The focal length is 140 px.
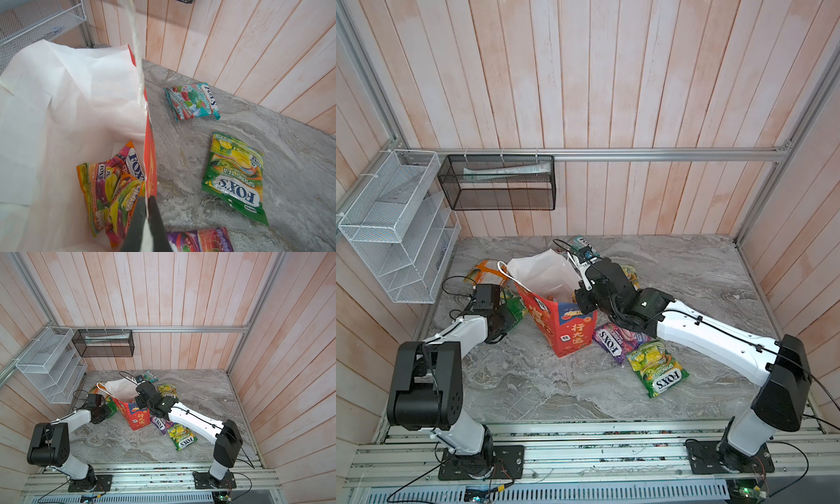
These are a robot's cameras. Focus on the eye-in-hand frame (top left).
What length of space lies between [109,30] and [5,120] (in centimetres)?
55.9

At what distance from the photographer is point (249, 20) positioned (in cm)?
37.3

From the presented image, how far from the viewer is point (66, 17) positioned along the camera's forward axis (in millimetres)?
368

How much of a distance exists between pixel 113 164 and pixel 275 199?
377mm

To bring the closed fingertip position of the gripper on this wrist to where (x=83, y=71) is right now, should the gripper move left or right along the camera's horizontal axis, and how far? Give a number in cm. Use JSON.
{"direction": "left", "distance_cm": 9.4}

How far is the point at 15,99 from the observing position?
0.123 m

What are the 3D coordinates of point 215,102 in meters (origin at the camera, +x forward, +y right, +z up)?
(0.450, 0.138, 0.067)

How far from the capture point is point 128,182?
0.236 m

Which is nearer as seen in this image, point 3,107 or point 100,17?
point 3,107

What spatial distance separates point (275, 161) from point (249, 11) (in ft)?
1.164

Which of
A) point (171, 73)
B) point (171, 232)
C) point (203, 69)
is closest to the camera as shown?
point (171, 232)

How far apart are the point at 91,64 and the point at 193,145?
0.319 meters

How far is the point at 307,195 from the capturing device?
38.8cm

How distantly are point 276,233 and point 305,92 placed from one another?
0.342 metres

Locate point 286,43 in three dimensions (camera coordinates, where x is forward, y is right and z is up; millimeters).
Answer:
(382, 275, 183)

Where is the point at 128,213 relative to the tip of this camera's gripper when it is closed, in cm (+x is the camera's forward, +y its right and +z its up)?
(10.3, -4.0, -6.9)

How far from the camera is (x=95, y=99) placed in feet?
0.692

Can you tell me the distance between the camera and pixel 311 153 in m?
0.448

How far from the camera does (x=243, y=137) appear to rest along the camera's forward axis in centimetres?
44.3

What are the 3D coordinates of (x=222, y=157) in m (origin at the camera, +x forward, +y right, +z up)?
(0.367, 0.127, -0.071)

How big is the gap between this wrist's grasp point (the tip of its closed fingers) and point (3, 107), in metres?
0.154

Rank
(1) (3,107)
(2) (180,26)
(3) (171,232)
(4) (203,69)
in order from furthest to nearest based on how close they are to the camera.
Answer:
(4) (203,69)
(2) (180,26)
(1) (3,107)
(3) (171,232)

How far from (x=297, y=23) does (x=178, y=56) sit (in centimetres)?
28.6

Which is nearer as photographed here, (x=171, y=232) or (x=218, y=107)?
(x=171, y=232)

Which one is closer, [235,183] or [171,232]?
[171,232]

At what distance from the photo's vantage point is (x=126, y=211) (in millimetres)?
198

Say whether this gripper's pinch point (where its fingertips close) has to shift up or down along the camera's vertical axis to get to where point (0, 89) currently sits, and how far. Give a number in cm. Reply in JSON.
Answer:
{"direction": "up", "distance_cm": 8.2}
